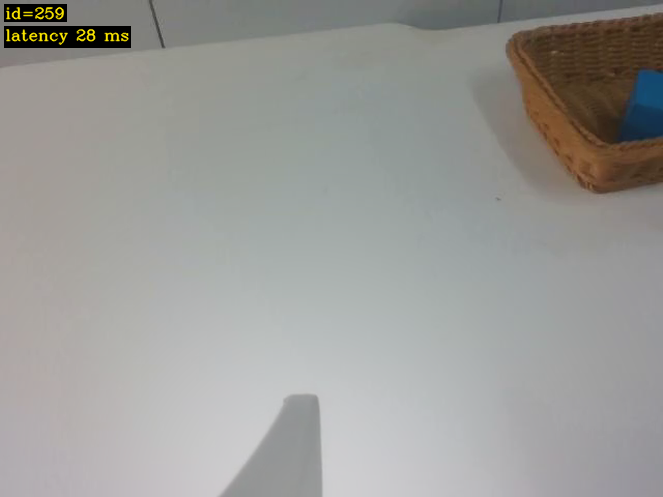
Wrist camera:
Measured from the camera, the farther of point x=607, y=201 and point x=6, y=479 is point x=607, y=201.
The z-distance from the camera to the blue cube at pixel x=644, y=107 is 53 centimeters.
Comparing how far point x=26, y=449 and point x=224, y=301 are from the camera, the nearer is point x=26, y=449.
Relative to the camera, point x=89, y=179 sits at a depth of 58 centimeters.
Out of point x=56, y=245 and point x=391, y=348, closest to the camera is point x=391, y=348.
